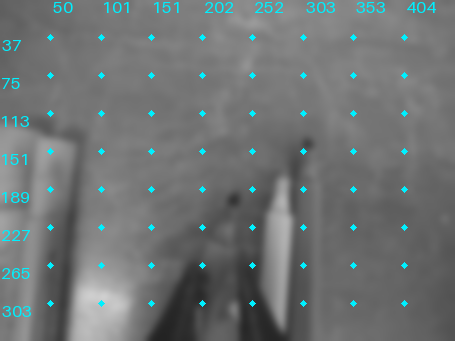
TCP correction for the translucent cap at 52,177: 75 mm left / 42 mm up
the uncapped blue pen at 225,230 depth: 101 mm
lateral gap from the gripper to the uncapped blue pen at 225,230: 6 mm right
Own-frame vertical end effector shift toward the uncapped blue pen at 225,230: Up
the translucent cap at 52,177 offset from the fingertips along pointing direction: 17 mm
